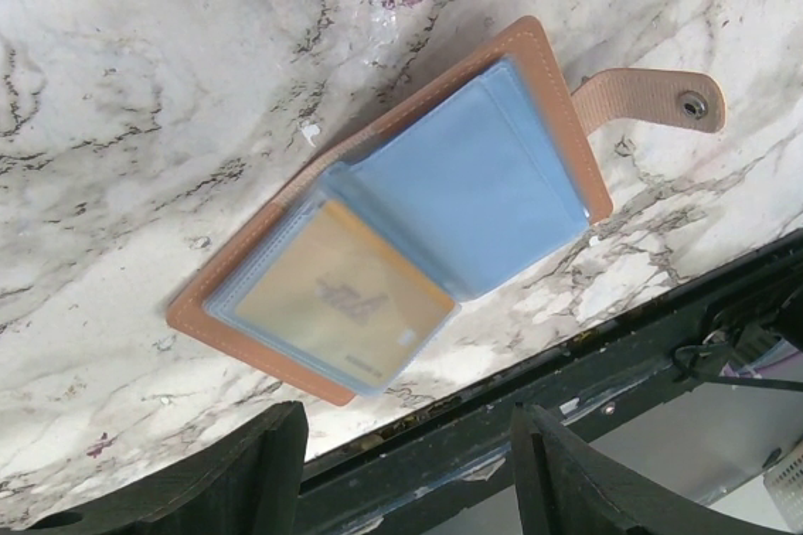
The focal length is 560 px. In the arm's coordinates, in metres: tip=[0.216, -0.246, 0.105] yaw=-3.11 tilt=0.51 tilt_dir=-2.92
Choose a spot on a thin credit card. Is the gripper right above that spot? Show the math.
Thin credit card: at (325, 293)
Where the gripper would land: (306, 261)
Error right in the image ≈ 0.004 m
Error up in the image ≈ -0.017 m
Image right, in the arm's axes = (cos(yaw), sin(yaw)) = (cos(-3.11), sin(-3.11)) = (-1.000, -0.032)
Image up, in the arm's axes = (-sin(yaw), cos(yaw)) = (0.032, -1.000)
Move = error right * image right + error up * image up = 0.004 * (-1.000, -0.032) + (-0.017) * (0.032, -1.000) = (-0.005, 0.017) m
Target = tip + move = (0.216, -0.246) + (-0.005, 0.017) = (0.211, -0.229) m
Length of the move = sqrt((-0.005)^2 + 0.017^2) = 0.018 m
Lined up (within 0.02 m)? 0.018 < 0.02, so yes
